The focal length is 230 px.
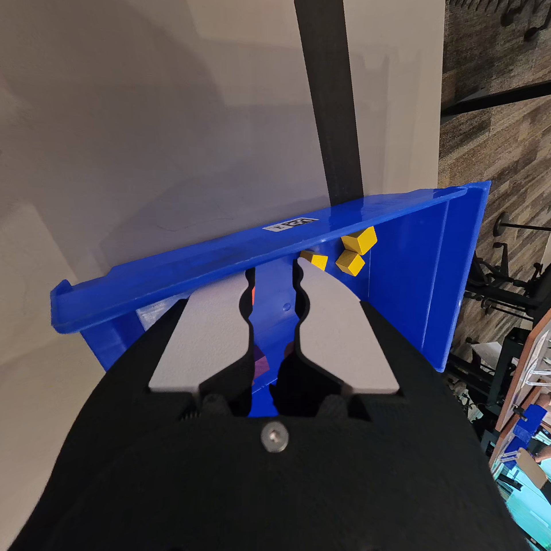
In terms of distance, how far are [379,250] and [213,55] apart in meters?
0.242

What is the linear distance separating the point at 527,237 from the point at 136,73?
14.122 ft

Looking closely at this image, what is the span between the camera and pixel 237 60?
0.525 feet

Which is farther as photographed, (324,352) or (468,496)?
(324,352)

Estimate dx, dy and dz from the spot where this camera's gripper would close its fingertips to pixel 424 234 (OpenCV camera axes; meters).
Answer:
(0.150, -0.033, 0.087)

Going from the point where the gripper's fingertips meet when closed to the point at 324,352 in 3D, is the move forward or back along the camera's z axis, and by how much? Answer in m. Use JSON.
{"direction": "back", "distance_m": 0.071}

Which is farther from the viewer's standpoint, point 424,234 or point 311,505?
point 424,234

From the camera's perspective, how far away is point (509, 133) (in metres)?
1.852

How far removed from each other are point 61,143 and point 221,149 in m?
0.093

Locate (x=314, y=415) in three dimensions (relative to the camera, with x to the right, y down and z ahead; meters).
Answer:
(0.033, 0.120, 0.198)

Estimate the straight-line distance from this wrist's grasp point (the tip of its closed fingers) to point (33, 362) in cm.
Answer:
17.5

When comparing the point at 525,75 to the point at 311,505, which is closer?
the point at 311,505

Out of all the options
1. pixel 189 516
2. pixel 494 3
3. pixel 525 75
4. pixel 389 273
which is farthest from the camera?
pixel 525 75

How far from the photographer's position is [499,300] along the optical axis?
1717 millimetres

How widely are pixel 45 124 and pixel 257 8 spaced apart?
0.501 ft

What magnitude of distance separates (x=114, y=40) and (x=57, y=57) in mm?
31

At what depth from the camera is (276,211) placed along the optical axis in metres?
0.212

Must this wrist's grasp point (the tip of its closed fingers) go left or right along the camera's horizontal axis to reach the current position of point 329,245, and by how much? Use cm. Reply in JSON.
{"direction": "right", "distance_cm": 6.0}

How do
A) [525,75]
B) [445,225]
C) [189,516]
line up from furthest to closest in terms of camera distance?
[525,75] → [445,225] → [189,516]

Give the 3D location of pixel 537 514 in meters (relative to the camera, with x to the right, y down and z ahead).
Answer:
(4.482, 4.080, 3.952)

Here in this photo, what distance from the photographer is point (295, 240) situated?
119mm

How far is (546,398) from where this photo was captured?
2.156 meters

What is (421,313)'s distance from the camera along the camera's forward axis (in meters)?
0.262

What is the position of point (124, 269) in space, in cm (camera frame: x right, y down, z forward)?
(-8.9, -0.3, 13.6)

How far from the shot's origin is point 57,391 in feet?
0.552

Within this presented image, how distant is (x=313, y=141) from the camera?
208 millimetres

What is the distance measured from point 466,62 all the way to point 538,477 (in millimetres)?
3315
